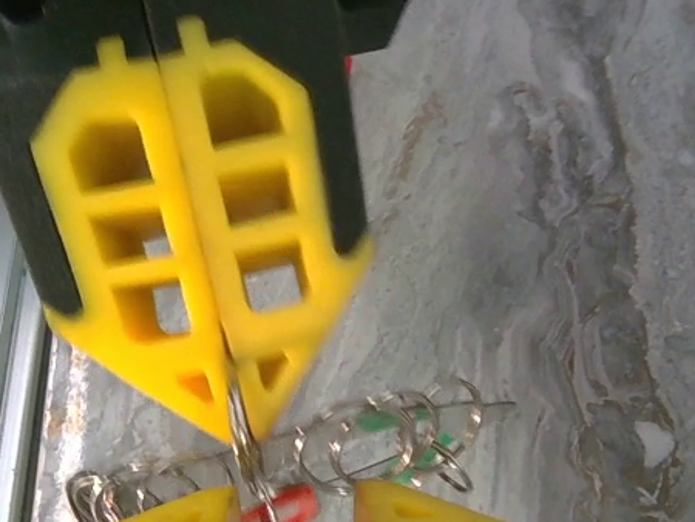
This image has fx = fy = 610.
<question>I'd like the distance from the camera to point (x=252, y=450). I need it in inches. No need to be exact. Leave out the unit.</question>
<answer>4</answer>
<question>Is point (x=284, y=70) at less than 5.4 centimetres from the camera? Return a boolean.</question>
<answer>false</answer>
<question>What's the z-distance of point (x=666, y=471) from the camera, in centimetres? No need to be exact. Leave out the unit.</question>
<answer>29</answer>
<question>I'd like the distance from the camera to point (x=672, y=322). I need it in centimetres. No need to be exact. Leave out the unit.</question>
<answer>33</answer>
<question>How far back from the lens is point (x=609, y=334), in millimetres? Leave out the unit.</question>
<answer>323</answer>
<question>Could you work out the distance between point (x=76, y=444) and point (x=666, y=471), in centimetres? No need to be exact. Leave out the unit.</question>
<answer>28</answer>
